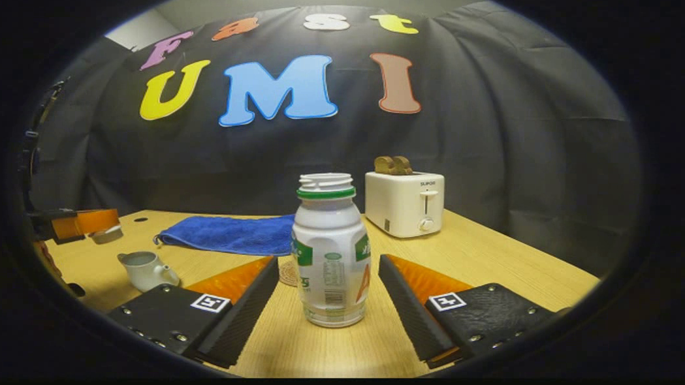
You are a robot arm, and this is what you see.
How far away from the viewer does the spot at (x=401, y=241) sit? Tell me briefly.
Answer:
The spot at (x=401, y=241) sits 15.2 inches from the camera.
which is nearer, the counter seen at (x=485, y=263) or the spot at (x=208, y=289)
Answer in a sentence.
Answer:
Of the counter seen at (x=485, y=263) and the spot at (x=208, y=289), the shallower in depth is the spot at (x=208, y=289).
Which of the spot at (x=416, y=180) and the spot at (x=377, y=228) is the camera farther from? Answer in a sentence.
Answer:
Depth comparison of the spot at (x=416, y=180) and the spot at (x=377, y=228): the farther is the spot at (x=377, y=228).
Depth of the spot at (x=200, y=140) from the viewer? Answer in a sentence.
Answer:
The spot at (x=200, y=140) has a depth from the camera of 21.5 inches.
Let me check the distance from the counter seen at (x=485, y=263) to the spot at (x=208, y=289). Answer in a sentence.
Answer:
The straight-line distance between the counter seen at (x=485, y=263) and the spot at (x=208, y=289) is 13.9 inches.
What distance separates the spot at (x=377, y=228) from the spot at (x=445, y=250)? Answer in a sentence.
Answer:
The spot at (x=377, y=228) and the spot at (x=445, y=250) sit about 6.8 inches from each other.
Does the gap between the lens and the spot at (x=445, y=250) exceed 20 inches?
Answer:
No.
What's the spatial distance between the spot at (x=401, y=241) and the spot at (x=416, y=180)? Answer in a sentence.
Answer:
Between the spot at (x=401, y=241) and the spot at (x=416, y=180), the distance is 5.1 inches.
